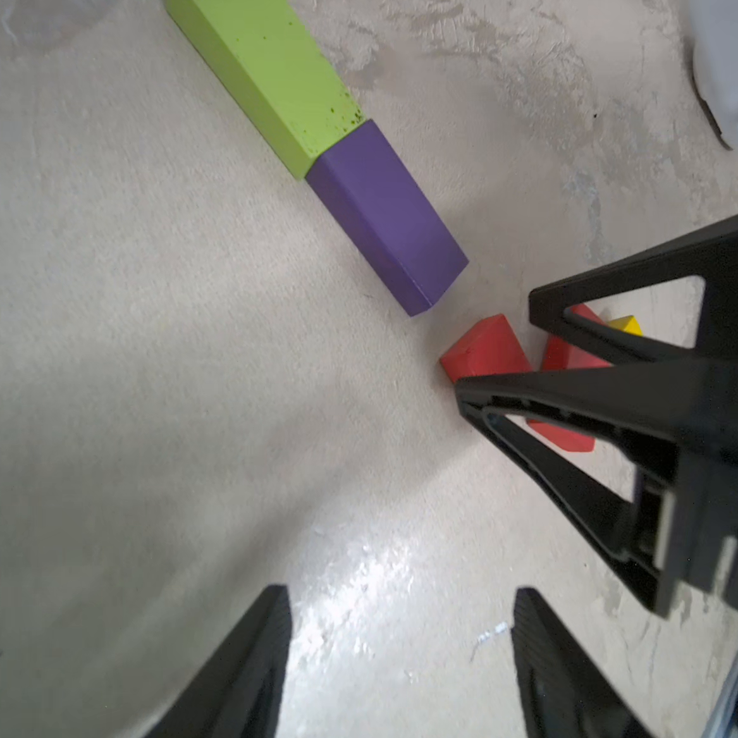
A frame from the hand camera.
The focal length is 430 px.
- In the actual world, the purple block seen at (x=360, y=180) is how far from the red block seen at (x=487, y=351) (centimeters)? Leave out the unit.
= 7.4
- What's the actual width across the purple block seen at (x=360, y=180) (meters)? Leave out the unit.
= 0.031
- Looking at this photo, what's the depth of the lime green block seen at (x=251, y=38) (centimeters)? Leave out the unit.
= 13.1
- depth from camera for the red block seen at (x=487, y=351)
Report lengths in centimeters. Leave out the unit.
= 16.6
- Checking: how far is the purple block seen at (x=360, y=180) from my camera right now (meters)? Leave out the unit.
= 0.145
